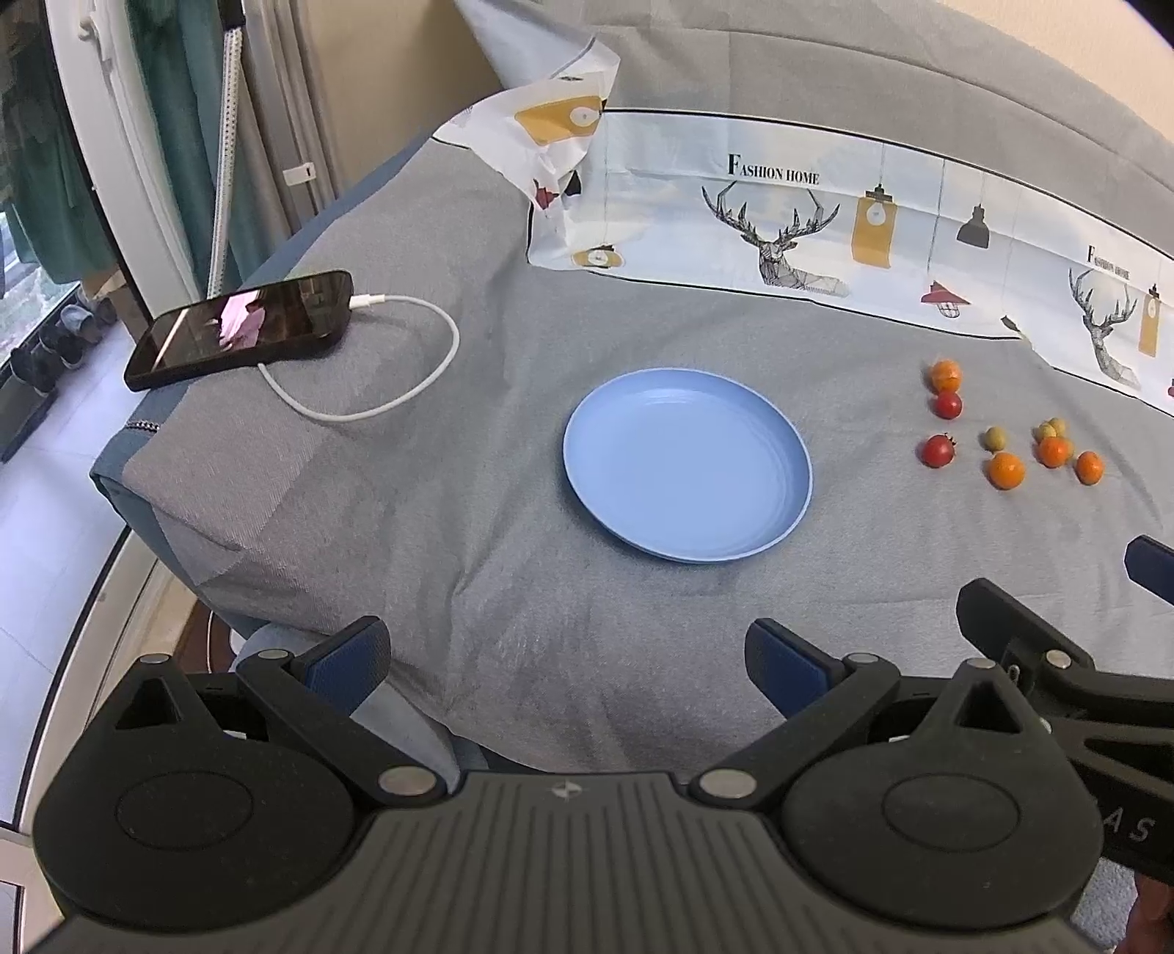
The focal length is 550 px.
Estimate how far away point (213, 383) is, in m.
0.264
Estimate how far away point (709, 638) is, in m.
0.345
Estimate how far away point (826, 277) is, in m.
0.622
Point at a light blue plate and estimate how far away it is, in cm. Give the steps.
Pixel: (686, 462)
Opposite edges: (567, 426), (807, 506)
Size in pixels = sqrt((807 - 567)**2 + (506 - 426)**2) = 253 px
Real size ~ 19.8 cm
Depth = focal length * real size / size in pixels = 550 * 19.8 / 253 = 43.0 cm
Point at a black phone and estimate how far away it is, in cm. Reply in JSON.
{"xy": [239, 326], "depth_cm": 28.5}
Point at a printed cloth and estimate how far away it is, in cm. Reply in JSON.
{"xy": [770, 214], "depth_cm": 64.2}
